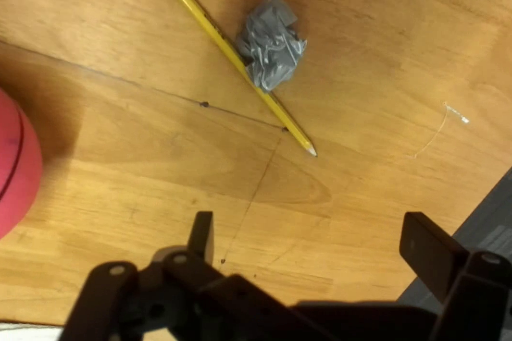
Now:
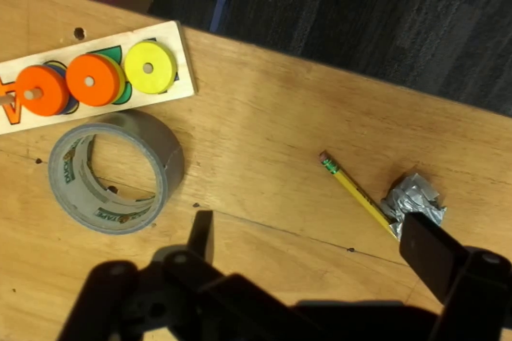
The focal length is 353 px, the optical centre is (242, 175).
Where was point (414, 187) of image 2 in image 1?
[269, 9]
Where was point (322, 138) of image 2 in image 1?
out of view
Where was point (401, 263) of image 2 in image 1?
[261, 121]
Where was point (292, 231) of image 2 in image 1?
[130, 79]
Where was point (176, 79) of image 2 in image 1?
out of view
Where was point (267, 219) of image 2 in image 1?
[95, 61]
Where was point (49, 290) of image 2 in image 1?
out of view
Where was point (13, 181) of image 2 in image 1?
out of view
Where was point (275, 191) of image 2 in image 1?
[100, 17]
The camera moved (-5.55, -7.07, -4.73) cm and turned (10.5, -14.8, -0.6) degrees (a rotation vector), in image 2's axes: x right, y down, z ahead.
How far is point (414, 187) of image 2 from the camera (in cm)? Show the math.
Match in image 1: (269, 9)
Lens distortion: small
With the camera's turn undone = (269, 9) rotated by (-10.5, 14.8, 0.6) degrees = (361, 77)
Shift in y = 77 - 187 = -110 px
Pixels from centre = 77 - 175 = -98 px
Depth = (focal length * move down - pixels from centre * move ahead) / shift = (353 * (-7.07) - (-98) * (-4.73)) / (-110) = (-2495.71 - 463.54) / (-110) = -2959.25 / (-110) = 26.9 cm
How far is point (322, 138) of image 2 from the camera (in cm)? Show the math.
Match in image 1: out of view, so can't triangulate
Depth: about 28.0 cm
